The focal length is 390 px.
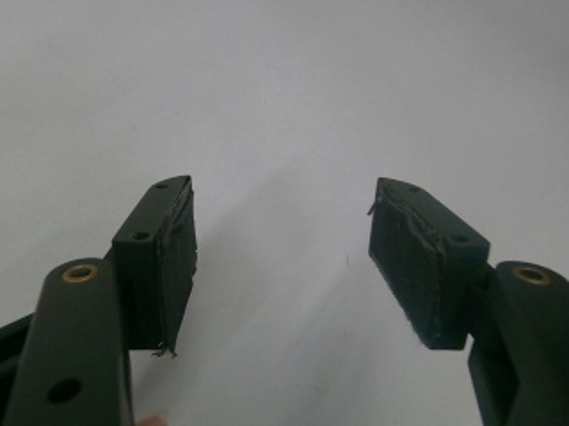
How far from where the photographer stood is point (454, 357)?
0.456 feet

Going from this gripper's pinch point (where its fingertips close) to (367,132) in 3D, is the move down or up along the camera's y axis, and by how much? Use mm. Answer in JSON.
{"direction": "up", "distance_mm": 30}

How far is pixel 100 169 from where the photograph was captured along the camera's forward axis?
0.130m

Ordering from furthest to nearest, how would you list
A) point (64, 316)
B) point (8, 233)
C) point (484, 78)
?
point (484, 78) > point (8, 233) > point (64, 316)

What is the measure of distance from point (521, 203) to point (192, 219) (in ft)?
0.477

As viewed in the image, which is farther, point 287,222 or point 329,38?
point 329,38

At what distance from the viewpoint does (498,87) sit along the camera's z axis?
198 millimetres

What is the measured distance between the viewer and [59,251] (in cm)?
11.7

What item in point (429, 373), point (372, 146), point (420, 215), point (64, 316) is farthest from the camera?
point (372, 146)

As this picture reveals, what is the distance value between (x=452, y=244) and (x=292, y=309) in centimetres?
6.9

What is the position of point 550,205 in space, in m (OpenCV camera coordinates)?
(0.118, -0.004, 0.178)

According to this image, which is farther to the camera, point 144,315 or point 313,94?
point 313,94

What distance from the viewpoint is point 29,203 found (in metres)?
0.120

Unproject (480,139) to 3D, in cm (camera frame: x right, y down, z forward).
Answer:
(9.0, -3.4, 18.2)

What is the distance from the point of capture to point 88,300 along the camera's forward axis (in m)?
0.065

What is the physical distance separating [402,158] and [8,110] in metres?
0.152

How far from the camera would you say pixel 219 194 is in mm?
138

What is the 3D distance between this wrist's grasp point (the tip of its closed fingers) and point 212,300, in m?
0.043

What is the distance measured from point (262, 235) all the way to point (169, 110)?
60 millimetres

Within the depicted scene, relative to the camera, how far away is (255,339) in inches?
4.86

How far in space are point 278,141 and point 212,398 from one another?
0.310ft

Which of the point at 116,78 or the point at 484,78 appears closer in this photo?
the point at 116,78

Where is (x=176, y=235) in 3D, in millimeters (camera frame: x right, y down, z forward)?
(-25, 5, 88)

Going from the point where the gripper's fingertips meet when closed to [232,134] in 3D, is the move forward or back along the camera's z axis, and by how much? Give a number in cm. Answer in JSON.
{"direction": "forward", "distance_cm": 4.1}

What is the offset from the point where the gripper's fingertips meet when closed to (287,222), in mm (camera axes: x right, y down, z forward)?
(3, 8, 34)

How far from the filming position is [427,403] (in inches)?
5.15

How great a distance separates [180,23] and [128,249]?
0.412ft
